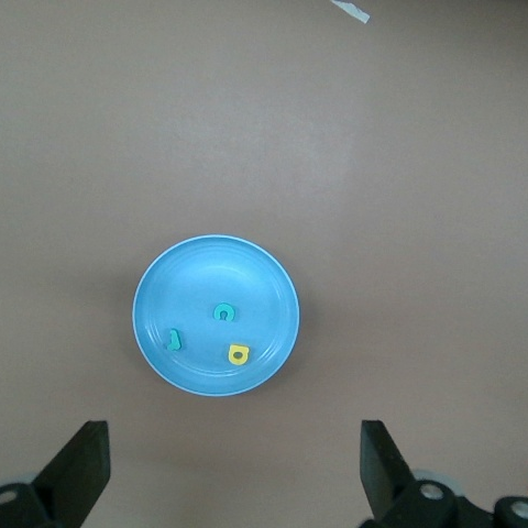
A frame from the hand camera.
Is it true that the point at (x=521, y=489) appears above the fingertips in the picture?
no

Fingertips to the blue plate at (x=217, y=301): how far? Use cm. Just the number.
36.8

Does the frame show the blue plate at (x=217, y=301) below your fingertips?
no

